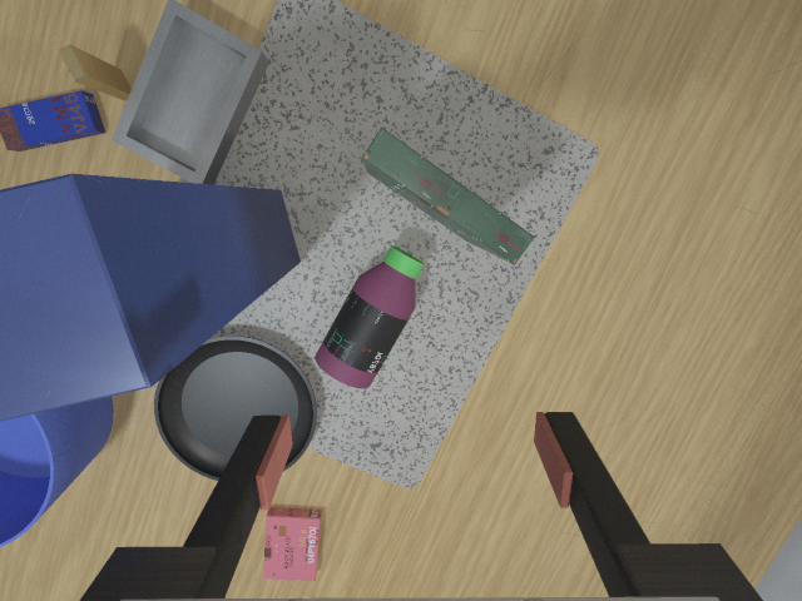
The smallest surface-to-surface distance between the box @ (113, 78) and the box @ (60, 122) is 2.0 centimeters.
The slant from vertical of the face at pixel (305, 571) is 90 degrees.
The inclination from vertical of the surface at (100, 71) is 0 degrees.
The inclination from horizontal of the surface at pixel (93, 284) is 0 degrees.
